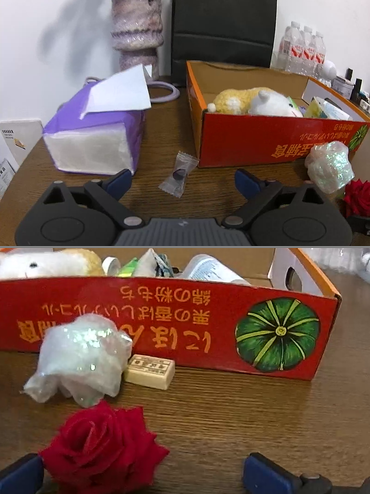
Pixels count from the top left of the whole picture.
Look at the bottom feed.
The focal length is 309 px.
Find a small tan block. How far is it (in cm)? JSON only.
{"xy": [149, 370], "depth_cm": 20.7}
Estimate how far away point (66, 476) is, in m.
0.126
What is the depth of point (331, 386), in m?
0.204
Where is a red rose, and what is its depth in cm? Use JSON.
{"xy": [102, 458], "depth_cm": 12.6}
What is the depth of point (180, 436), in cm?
17.5
